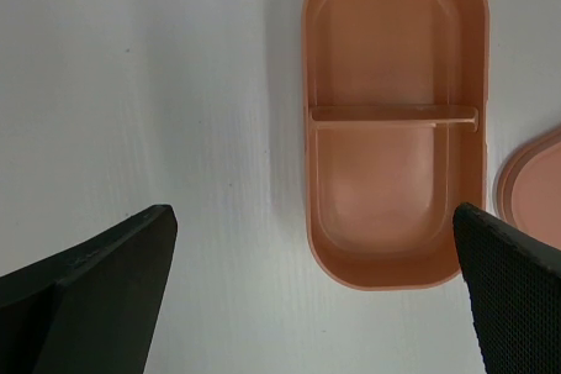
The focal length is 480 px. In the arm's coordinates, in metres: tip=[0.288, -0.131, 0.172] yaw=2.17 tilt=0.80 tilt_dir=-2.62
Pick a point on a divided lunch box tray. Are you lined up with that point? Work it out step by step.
Divided lunch box tray: at (395, 16)
Going straight down, the gripper lands at: (295, 164)
Error right in the image: about 0.062 m
Error up in the image: about 0.091 m
Image right, in the arm's axes = (cos(yaw), sin(yaw)) = (cos(2.17), sin(2.17)) = (-0.564, 0.826)
Image up, in the arm's axes = (-sin(yaw), cos(yaw)) = (-0.826, -0.564)
Move = error right * image right + error up * image up = 0.062 * (-0.564, 0.826) + 0.091 * (-0.826, -0.564) = (-0.110, 0.000) m
Goal = tip + move = (0.288, -0.131) + (-0.110, 0.000) = (0.178, -0.131) m
Length of the move = sqrt((-0.110)^2 + 0.000^2) = 0.110 m
Lined up (within 0.02 m)? 0.110 >= 0.02, so no
